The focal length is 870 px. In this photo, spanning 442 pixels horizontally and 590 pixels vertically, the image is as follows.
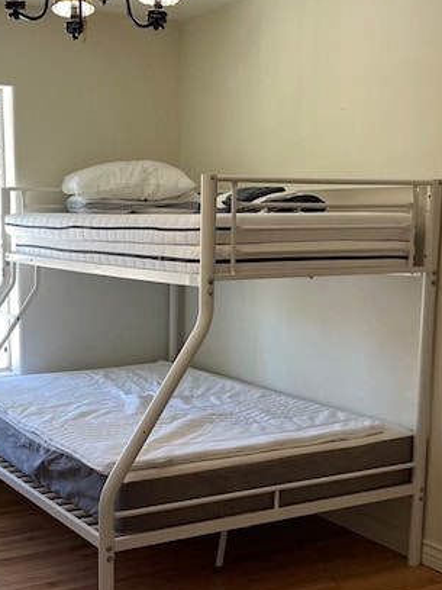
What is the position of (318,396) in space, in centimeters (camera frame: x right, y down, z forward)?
(43, 46, 395)

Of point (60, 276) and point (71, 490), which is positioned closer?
point (71, 490)

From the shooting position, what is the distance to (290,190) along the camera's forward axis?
394cm

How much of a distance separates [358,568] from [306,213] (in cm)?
143

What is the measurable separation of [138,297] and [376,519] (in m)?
1.84

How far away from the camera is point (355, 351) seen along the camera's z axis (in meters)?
3.74

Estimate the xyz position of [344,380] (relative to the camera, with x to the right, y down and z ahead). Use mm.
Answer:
(528, 372, 3808)

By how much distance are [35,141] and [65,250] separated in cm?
106

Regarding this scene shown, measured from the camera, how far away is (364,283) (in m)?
3.69

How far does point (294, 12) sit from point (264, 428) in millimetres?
1870

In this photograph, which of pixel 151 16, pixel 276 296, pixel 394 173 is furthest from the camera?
pixel 276 296

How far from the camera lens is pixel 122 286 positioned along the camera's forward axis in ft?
15.6

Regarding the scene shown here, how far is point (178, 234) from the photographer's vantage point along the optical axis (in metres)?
2.87

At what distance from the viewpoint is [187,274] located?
2818 mm

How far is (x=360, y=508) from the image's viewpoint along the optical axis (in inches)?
148

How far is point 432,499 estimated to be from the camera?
11.2 ft

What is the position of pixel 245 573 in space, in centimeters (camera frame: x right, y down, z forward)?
(10, 107, 330)

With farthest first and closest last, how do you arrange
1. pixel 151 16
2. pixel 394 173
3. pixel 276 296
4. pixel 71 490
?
pixel 276 296
pixel 394 173
pixel 71 490
pixel 151 16

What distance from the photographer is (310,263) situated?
118 inches

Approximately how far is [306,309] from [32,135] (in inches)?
64.5

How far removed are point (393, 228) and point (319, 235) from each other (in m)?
0.35

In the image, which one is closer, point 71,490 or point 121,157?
point 71,490

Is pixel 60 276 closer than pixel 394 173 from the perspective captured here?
No
